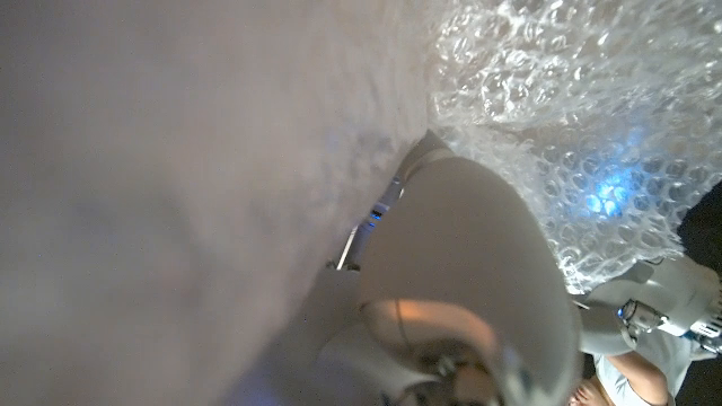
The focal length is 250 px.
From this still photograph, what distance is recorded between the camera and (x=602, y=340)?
9.39 inches
